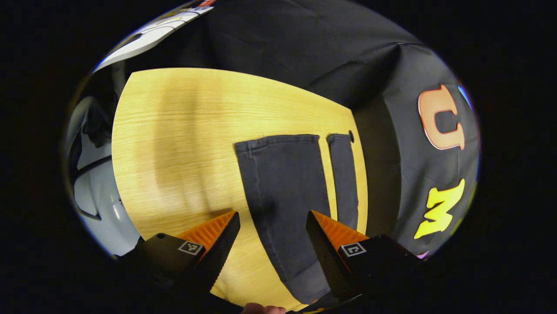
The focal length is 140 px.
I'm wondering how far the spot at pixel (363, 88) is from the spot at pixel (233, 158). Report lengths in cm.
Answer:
About 68.8 centimetres
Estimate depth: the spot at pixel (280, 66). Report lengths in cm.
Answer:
About 48.4 centimetres
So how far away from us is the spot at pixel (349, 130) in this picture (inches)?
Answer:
About 19.0 inches
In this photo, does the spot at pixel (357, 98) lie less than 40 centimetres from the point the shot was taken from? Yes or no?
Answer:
No
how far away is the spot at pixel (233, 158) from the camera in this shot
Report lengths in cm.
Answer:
About 16.6 centimetres
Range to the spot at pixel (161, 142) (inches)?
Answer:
About 4.3 inches
